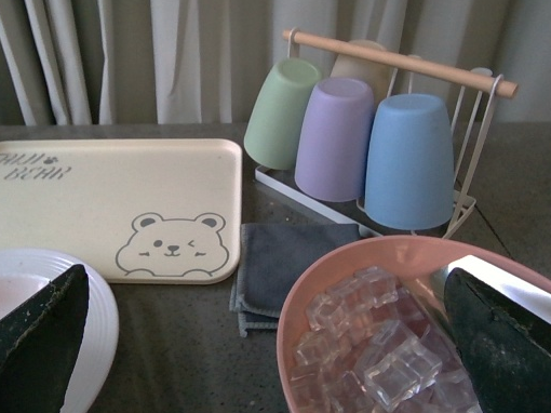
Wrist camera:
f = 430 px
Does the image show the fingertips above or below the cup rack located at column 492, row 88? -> below
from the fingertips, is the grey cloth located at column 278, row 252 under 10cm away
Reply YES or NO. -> NO
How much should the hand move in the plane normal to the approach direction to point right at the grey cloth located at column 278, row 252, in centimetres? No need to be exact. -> 4cm to the right, then 20cm down
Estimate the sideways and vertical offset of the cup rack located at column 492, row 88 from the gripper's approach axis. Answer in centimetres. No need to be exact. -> 21cm to the right, then 4cm down
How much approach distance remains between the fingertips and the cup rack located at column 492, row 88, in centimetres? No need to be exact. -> 27cm
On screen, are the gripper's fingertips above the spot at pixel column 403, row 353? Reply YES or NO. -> YES
